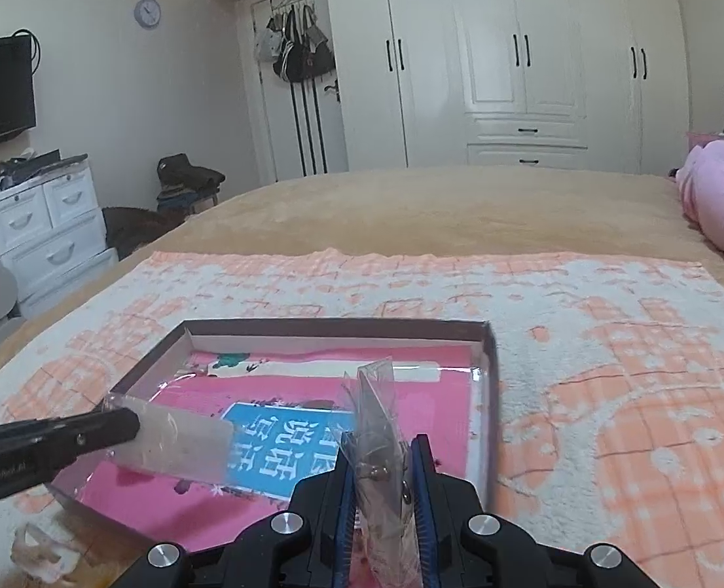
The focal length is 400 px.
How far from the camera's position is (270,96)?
3119 millimetres

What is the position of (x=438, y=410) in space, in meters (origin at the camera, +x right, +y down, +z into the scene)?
(0.056, 0.084, 0.279)

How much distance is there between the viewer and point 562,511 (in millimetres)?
180

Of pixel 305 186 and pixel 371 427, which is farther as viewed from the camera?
pixel 305 186

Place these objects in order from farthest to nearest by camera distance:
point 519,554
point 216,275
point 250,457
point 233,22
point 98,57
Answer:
point 233,22, point 98,57, point 216,275, point 250,457, point 519,554

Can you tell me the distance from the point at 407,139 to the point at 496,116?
604 mm

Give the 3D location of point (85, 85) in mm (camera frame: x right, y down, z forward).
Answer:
(-1502, -1195, 1585)

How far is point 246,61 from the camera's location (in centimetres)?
301.1

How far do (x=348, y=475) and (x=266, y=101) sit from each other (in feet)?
11.86

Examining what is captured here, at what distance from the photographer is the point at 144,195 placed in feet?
7.09

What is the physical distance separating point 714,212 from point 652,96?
86.16 inches

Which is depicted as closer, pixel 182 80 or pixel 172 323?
pixel 172 323

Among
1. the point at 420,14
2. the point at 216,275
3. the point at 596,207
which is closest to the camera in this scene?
the point at 216,275

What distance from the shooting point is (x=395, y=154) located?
2.58 meters

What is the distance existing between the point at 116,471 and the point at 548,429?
1.083 ft

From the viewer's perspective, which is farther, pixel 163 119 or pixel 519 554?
pixel 163 119

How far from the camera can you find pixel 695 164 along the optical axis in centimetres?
59.2

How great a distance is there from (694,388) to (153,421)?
39.7 centimetres

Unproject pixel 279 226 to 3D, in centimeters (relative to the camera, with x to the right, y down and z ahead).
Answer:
(-18.6, -15.5, 88.6)

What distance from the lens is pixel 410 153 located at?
2.56 metres

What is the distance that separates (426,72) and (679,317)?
8.003 feet

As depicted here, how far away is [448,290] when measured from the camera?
1.468 ft

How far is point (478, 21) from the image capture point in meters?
2.06
